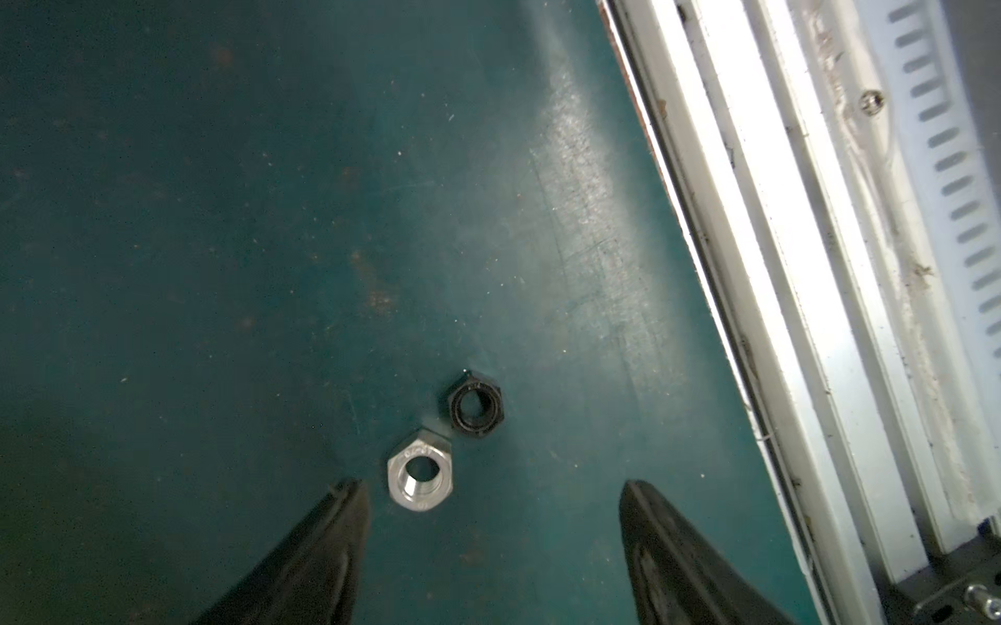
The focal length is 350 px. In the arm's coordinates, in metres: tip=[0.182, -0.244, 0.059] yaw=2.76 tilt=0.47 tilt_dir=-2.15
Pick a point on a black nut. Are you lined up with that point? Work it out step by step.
Black nut: at (476, 404)
Where the gripper would land: (485, 440)
Gap right in the image ≈ -0.004 m
Gap up in the image ≈ 0.012 m
Image right, in the arm's axes = (cos(yaw), sin(yaw)) = (cos(2.76), sin(2.76)) = (-0.928, 0.372)
Image up, in the arm's axes = (-sin(yaw), cos(yaw)) = (-0.372, -0.928)
Move = gap right × image right + gap up × image up = -0.004 × (-0.928, 0.372) + 0.012 × (-0.372, -0.928) = (-0.001, -0.013) m
Goal = tip + move = (0.182, -0.244) + (-0.001, -0.013) = (0.181, -0.257) m
Distance to move = √((-0.001)² + (-0.013)²) = 0.013 m
Lined up (within 0.02 m)? 0.013 < 0.02, so yes
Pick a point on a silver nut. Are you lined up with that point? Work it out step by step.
Silver nut: at (419, 475)
Where the gripper would land: (485, 440)
Gap right in the image ≈ -0.026 m
Gap up in the image ≈ -0.015 m
Image right, in the arm's axes = (cos(yaw), sin(yaw)) = (cos(2.76), sin(2.76)) = (-0.928, 0.372)
Image up, in the arm's axes = (-sin(yaw), cos(yaw)) = (-0.372, -0.928)
Move = gap right × image right + gap up × image up = -0.026 × (-0.928, 0.372) + (-0.015) × (-0.372, -0.928) = (0.030, 0.004) m
Goal = tip + move = (0.182, -0.244) + (0.030, 0.004) = (0.212, -0.240) m
Distance to move = √(0.030² + 0.004²) = 0.030 m
Lined up (within 0.02 m)? 0.030 ≥ 0.02, so no
